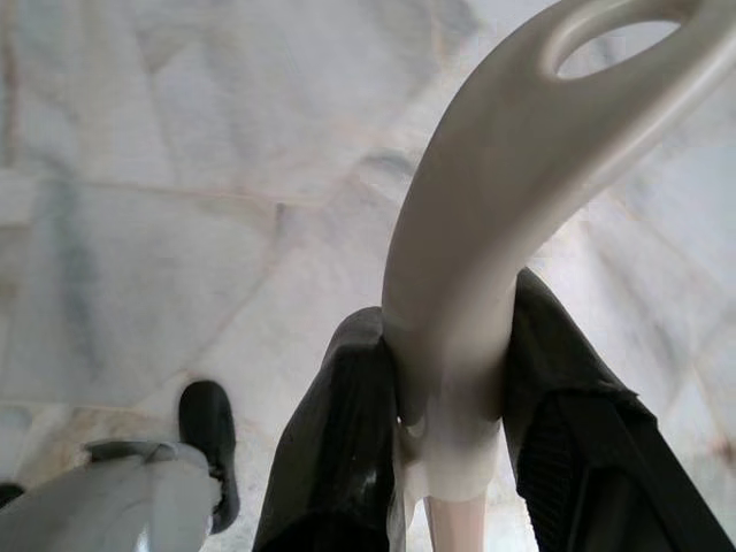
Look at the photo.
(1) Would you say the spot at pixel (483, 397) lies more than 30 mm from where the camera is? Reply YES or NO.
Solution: YES
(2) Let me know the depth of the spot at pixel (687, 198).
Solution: approx. 811 mm
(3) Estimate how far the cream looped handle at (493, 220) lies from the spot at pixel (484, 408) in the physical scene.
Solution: approx. 35 mm
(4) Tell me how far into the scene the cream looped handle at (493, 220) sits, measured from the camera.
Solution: approx. 58 mm
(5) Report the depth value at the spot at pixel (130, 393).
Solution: approx. 638 mm
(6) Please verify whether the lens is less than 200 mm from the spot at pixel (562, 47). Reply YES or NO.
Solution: YES
